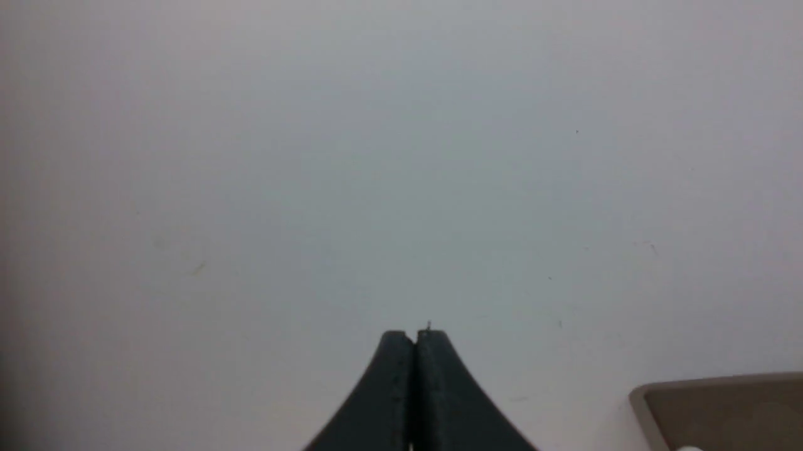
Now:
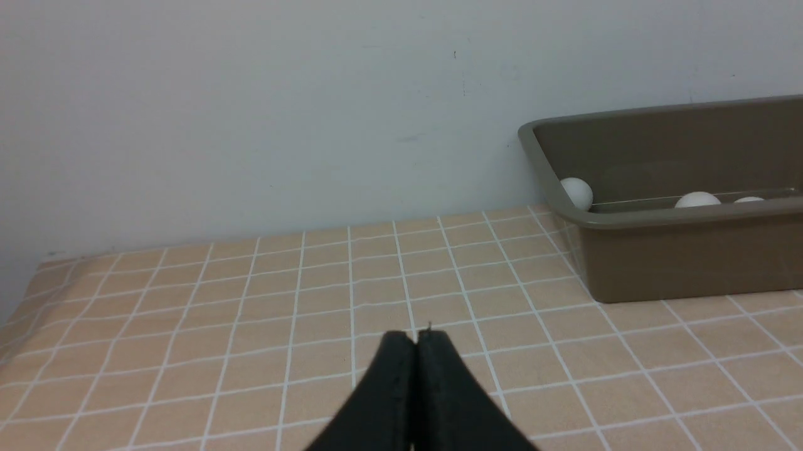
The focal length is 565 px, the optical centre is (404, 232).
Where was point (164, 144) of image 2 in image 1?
[315, 409]
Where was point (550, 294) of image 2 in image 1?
out of view
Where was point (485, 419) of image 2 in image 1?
on the gripper
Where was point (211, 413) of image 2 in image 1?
out of view
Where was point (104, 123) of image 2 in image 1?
[270, 390]
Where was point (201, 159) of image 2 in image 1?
hidden
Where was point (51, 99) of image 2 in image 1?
[231, 370]
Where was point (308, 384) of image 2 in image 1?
out of view
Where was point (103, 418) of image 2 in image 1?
out of view
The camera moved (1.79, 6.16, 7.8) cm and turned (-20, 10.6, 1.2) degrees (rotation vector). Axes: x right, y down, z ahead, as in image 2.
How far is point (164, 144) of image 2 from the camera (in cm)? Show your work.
Same point in image 1: (315, 409)
Lens distortion: small
Without the rotation = (315, 409) rotated by (20, -10.6, -1.2) degrees = (211, 212)
Disparity in y = 212 - 144 = 68 px
Pixels from centre = 212 - 232 = -20 px
Depth = (focal length · move down - pixels from centre · move ahead) / disparity = (565 · 6.16 - (-20) · 7.8) / 68 = (3480.4 - (-156)) / 68 = 3636.4 / 68 = 53.5 cm
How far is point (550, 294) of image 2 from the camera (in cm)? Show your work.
Same point in image 1: out of view, so can't triangulate
Depth by eye ≈ 44.4 cm
